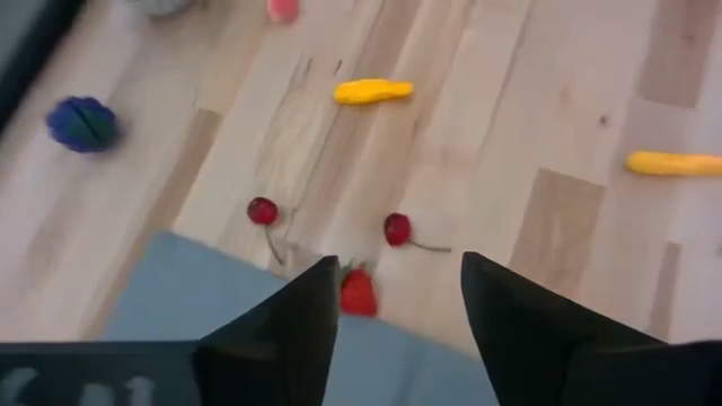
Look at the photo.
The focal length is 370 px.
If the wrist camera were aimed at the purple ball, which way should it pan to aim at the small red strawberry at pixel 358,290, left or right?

right

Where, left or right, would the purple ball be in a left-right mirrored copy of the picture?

right

